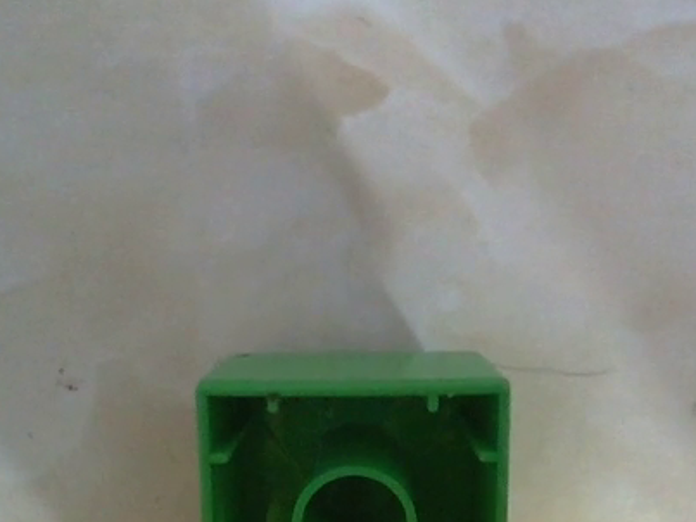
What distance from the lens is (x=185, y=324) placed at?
3.57 inches

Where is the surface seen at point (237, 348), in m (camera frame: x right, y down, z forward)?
(-0.015, 0.012, 0.090)

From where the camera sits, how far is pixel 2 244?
91 mm

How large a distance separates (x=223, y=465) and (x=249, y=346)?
0.02 meters

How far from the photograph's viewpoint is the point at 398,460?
7.8 cm

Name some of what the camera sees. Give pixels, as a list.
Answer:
- green lego [353, 488]

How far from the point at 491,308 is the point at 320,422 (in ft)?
0.09

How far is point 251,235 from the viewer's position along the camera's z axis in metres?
0.09

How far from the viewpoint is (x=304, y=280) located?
9.0cm

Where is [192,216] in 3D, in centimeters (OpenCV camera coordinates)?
(-2.0, -0.6, 9.0)

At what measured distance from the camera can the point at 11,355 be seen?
0.301 ft

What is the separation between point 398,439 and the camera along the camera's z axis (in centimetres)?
8.3

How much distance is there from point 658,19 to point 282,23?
0.05 meters

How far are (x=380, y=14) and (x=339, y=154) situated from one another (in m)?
0.02

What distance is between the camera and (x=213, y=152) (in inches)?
3.54
